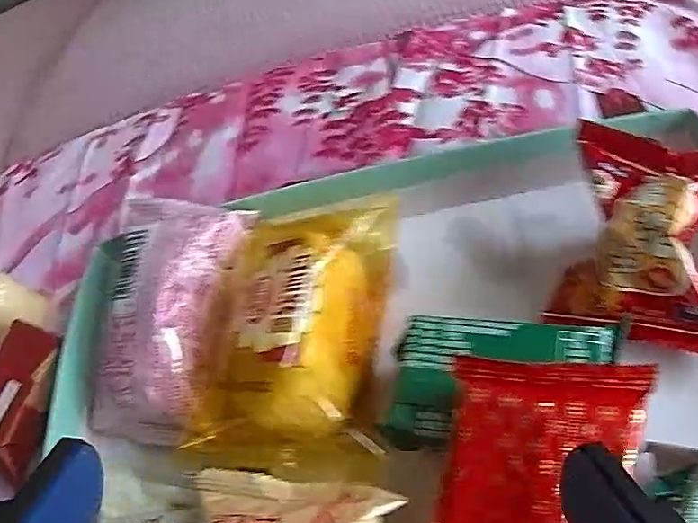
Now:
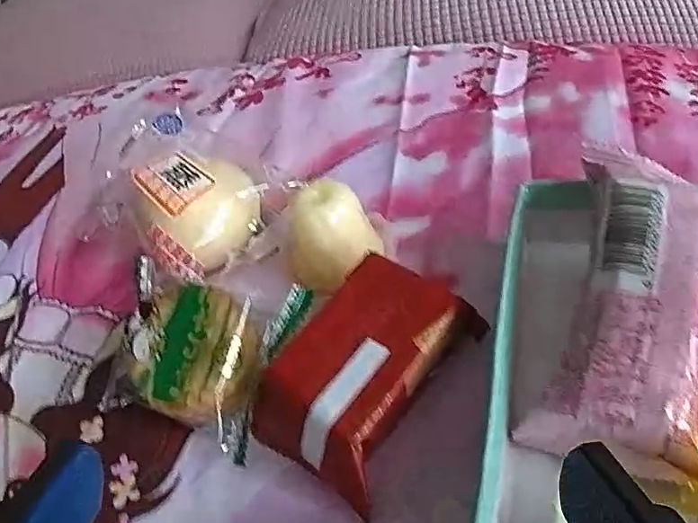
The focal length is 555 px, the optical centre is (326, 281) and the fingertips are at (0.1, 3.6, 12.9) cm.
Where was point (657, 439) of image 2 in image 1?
[156, 415]
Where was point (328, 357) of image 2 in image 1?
out of view
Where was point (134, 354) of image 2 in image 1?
out of view
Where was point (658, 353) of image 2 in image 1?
[136, 353]
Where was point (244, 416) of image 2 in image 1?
out of view
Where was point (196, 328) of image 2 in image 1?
out of view
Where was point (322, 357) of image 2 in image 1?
out of view
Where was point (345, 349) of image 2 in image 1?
out of view
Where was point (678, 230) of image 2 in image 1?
[152, 258]
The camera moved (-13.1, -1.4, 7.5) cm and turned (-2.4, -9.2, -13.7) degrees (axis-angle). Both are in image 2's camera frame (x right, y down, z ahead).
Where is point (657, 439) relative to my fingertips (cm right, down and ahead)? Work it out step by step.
In image 1: (156, 415)
Lens distortion: too large to triangulate
Estimated depth ≈ 12.9 cm
Right of the camera ≈ 9.1 cm
Down from the camera ≈ 4.4 cm
Offset = (right, down, depth) − fingertips = (9.1, 4.4, 12.9) − (0.1, 3.6, 12.9) = (9.0, 0.8, 0.0) cm
Between the fingers? no
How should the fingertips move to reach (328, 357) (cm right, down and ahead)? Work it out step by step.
In image 1: out of view, so can't triangulate
Estimated depth ≈ 17.5 cm
Right of the camera = (x − centre x) × depth ÷ focal length = (328 − 326) × 17.5 ÷ 555 = 0.1 cm
Down from the camera = (y − centre y) × depth ÷ focal length = (357 − 281) × 17.5 ÷ 555 = 2.4 cm
Offset = (right, down, depth) − fingertips = (0.1, 2.4, 17.5) − (0.1, 3.6, 12.9) = (0.0, -1.2, 4.6) cm
Between the fingers? no
